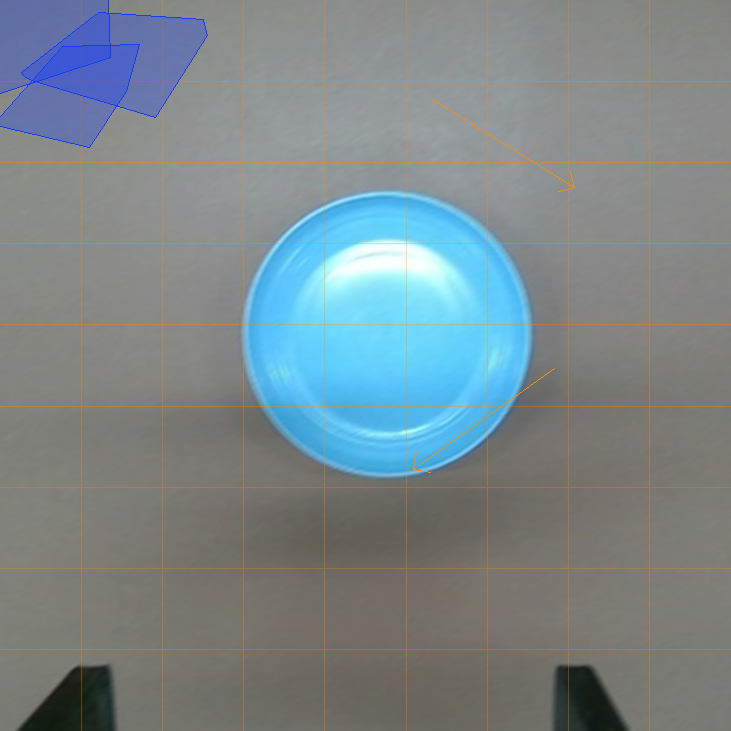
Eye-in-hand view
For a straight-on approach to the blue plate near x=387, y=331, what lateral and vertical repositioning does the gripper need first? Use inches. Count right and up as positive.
(0.5, 3.0)
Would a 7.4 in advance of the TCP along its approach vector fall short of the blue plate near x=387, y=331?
Yes
